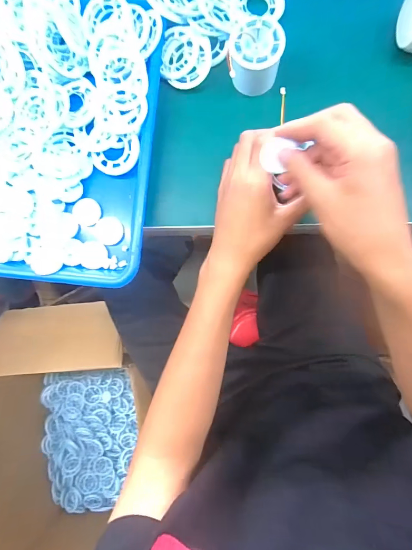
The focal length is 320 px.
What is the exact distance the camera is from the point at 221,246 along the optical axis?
33.8 cm

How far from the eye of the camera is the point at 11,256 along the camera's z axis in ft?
1.220

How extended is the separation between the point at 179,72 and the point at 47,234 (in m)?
0.243

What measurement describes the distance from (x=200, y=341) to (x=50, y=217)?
0.741 ft

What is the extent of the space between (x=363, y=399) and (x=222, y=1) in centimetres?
50.7

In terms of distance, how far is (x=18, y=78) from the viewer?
0.358 m

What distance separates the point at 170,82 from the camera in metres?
0.375

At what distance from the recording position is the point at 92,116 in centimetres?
36.9

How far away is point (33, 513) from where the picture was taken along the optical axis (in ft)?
2.830

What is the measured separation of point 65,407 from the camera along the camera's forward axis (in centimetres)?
98.4

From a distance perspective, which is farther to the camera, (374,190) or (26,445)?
(26,445)

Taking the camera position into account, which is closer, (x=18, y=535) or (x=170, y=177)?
(x=170, y=177)

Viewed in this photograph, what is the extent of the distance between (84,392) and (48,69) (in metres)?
0.876

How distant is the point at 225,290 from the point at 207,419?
0.499 feet

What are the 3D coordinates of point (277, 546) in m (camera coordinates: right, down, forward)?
(0.054, 0.204, 0.243)

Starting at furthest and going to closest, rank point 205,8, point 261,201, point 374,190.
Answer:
point 205,8
point 261,201
point 374,190

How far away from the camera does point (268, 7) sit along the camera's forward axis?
14.63 inches

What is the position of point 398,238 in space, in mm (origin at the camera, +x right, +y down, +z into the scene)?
(142, -27, 238)

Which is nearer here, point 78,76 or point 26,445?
point 78,76

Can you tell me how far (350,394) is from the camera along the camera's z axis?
42.8cm

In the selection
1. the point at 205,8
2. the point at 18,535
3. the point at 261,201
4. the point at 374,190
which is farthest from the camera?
the point at 18,535

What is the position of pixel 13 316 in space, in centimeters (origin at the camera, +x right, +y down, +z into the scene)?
(-46.7, 10.2, 78.5)
